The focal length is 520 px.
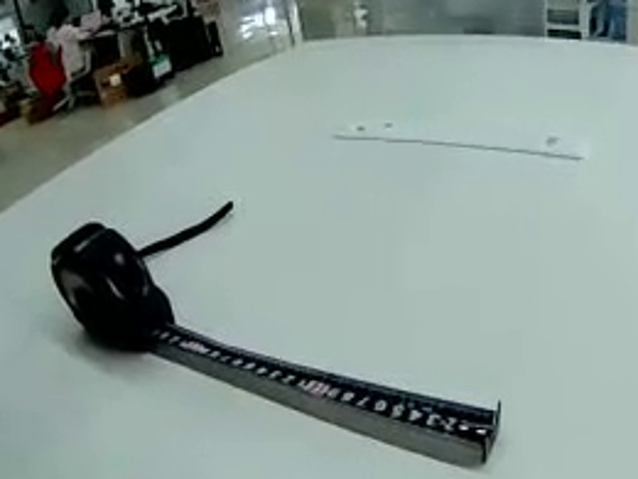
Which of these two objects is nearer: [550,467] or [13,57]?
[550,467]

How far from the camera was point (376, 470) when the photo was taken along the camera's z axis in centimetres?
24.3

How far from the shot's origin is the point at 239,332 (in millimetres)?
355

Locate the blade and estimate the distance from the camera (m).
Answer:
[332,394], 0.277 m

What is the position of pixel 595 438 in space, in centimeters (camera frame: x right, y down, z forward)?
(14.2, 10.2, 22.6)

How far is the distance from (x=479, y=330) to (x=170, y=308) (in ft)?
0.72

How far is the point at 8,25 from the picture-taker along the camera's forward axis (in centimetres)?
507.8

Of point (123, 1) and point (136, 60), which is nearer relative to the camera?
point (136, 60)

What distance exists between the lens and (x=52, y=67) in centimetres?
445.3

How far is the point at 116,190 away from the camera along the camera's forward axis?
2.106ft

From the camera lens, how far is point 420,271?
0.38 m

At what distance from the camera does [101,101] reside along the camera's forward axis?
4.41 meters

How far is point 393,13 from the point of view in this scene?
1169 mm

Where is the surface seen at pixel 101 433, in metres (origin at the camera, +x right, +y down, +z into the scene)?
(-0.142, 0.122, 0.296)

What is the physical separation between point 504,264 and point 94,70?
500.5 centimetres

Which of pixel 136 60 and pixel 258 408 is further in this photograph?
pixel 136 60

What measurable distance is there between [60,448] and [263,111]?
0.60 m

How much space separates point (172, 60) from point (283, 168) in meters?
4.66
